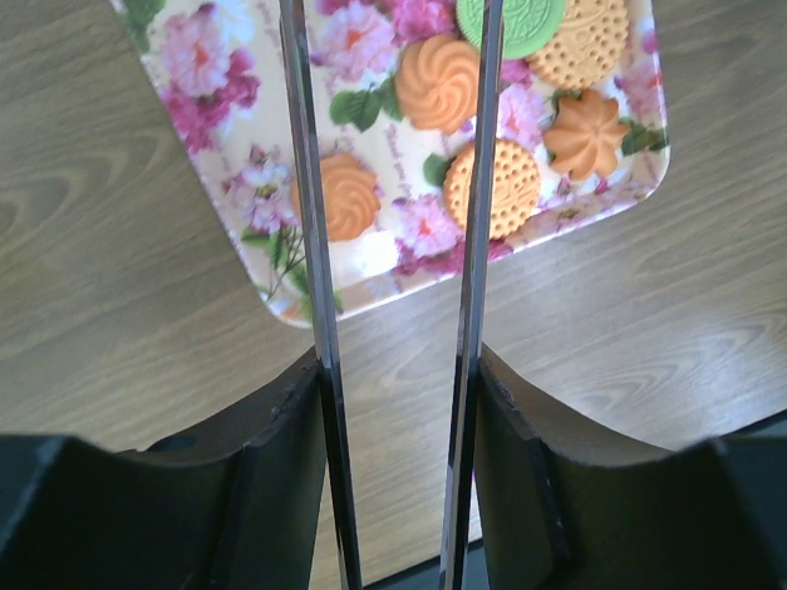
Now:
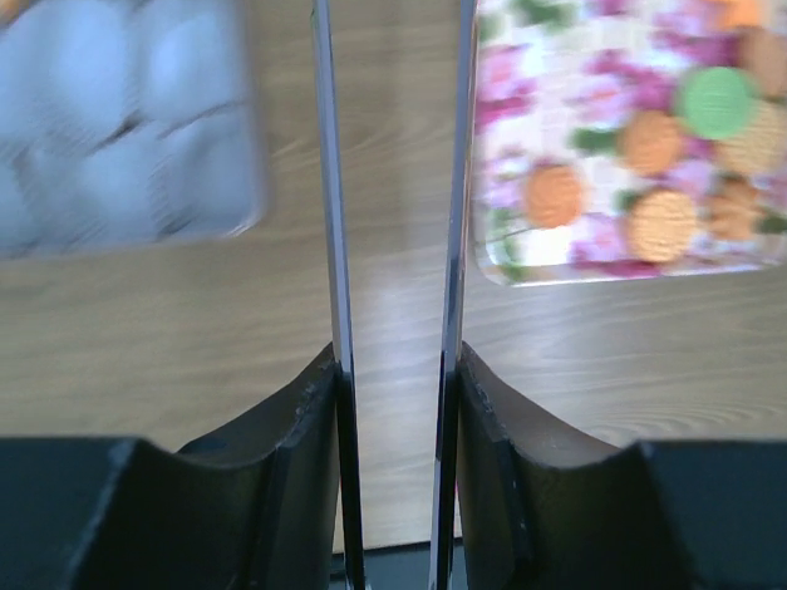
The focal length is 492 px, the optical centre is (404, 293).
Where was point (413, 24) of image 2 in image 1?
[46, 15]
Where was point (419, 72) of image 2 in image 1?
[90, 84]
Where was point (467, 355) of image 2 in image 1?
on the gripper
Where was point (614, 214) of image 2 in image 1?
[430, 190]
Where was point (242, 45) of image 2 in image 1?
out of view
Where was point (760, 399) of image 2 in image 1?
[682, 344]
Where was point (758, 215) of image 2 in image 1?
[623, 132]
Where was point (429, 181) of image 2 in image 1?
[172, 224]
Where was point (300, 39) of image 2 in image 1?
out of view
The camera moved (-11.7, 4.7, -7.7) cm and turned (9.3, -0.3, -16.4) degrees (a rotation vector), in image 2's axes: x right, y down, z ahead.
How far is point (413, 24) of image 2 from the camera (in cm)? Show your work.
Match in image 1: (46, 15)
Lens distortion: small
With the camera's turn undone = (46, 15) rotated by (-9.3, 0.3, 16.4) degrees = (154, 33)
Disparity in x = 154 - 413 = -259 px
Pixels from centre = 154 - 404 = -250 px
Depth = (focal length * move right - pixels from centre * move ahead) / disparity = (492 * (-11.7) - (-250) * (-7.7)) / (-259) = (-5756.4 - 1925) / (-259) = -7681.4 / (-259) = 29.7 cm
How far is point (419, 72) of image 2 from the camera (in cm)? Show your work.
Match in image 1: (90, 84)
Lens distortion: small
With the camera's turn undone = (90, 84) rotated by (-9.3, 0.3, 16.4) degrees = (170, 100)
Disparity in x = 170 - 419 = -249 px
Pixels from centre = 170 - 404 = -234 px
Depth = (focal length * move right - pixels from centre * move ahead) / disparity = (492 * (-11.7) - (-234) * (-7.7)) / (-249) = (-5756.4 - 1801.8) / (-249) = -7558.2 / (-249) = 30.4 cm
